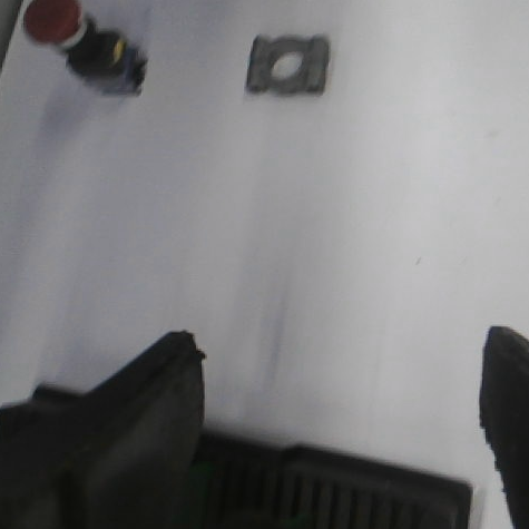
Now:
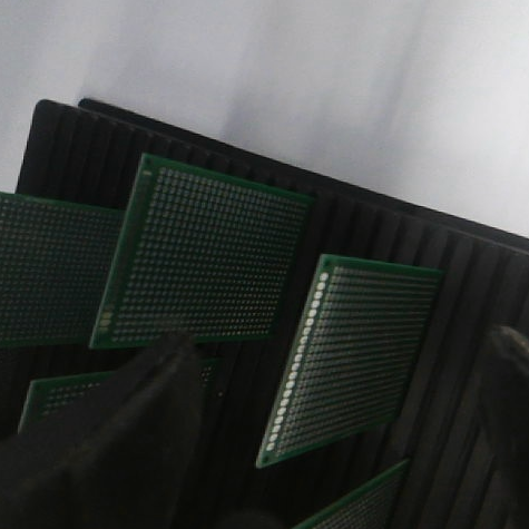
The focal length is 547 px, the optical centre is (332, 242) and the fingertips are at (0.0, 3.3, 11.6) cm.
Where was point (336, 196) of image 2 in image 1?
[229, 458]
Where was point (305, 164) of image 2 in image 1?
[209, 427]
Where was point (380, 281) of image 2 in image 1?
out of view
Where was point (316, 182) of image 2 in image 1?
[214, 447]
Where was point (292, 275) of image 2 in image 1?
out of view
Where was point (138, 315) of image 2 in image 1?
out of view
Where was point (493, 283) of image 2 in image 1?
[351, 520]
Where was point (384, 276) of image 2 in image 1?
out of view
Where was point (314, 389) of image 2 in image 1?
out of view
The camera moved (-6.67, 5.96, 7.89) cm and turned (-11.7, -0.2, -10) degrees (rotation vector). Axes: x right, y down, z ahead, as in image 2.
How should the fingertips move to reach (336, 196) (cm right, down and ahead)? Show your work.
In image 1: (229, 458)
Lens distortion: small
With the camera's turn undone = (229, 458) rotated by (11.7, 0.2, 10) degrees = (212, 318)
Disparity in x = 212 - 336 = -124 px
Pixels from centre = 212 - 332 = -120 px
Depth = (focal length * move right - pixels from centre * move ahead) / disparity = (547 * (-6.67) - (-120) * 7.89) / (-124) = (-3648.49 - (-946.8)) / (-124) = -2701.69 / (-124) = 21.8 cm
Right of the camera = (x - centre x) * depth / focal length = (336 - 332) * 21.8 / 547 = 0.2 cm
Down from the camera = (y - centre y) * depth / focal length = (196 - 242) * 21.8 / 547 = -1.8 cm
Offset = (right, down, depth) - fingertips = (0.2, -1.8, 21.8) - (0.0, 3.3, 11.6) = (0.2, -5.1, 10.2) cm
Between the fingers? no
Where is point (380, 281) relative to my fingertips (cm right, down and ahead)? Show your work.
In image 1: out of view, so can't triangulate
Estimated depth ≈ 17.0 cm
Right of the camera = (x - centre x) * depth / focal length = (380 - 332) * 17.0 / 547 = 1.5 cm
Down from the camera = (y - centre y) * depth / focal length = (281 - 242) * 17.0 / 547 = 1.2 cm
Offset = (right, down, depth) - fingertips = (1.5, 1.2, 17.0) - (0.0, 3.3, 11.6) = (1.5, -2.1, 5.4) cm
Between the fingers? no
